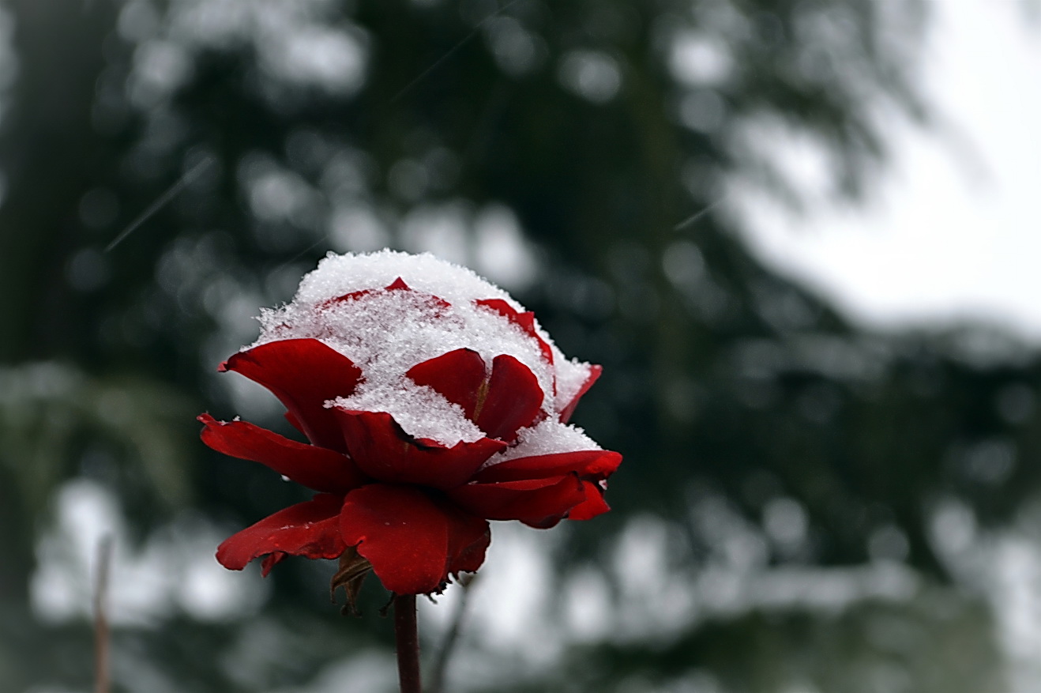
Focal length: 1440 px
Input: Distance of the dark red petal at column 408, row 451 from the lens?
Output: I'd say 0.289 metres.
